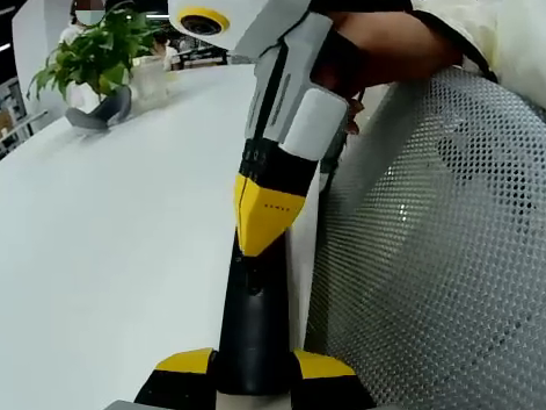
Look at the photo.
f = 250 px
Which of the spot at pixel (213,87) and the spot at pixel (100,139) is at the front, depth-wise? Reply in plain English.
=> The spot at pixel (100,139) sits closer.
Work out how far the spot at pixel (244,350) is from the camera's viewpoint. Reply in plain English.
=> 10.0 cm from the camera.
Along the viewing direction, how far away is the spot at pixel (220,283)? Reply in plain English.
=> Approximately 15.7 cm.
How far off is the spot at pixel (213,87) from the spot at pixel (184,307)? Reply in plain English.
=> Straight line: 70.0 cm.
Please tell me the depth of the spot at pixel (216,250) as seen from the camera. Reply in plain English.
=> Its depth is about 18.1 cm.
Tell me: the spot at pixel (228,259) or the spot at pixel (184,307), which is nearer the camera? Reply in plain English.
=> Looks like the spot at pixel (184,307).
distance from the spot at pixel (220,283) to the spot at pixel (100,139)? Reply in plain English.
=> roughly 43.7 cm
